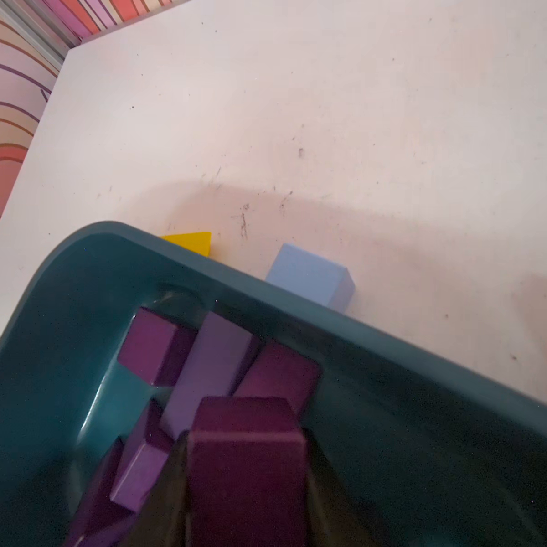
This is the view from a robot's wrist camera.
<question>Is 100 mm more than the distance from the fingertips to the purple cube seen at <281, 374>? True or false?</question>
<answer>true</answer>
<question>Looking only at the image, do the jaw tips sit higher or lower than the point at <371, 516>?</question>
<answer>higher</answer>
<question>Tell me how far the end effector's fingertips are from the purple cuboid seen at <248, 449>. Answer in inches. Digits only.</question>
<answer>1.1</answer>
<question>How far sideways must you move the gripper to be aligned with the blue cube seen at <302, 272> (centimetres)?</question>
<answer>2.5 right</answer>
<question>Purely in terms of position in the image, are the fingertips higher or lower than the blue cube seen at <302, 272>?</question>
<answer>lower</answer>
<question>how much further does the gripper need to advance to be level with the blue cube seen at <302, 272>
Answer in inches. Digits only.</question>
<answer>2.3</answer>
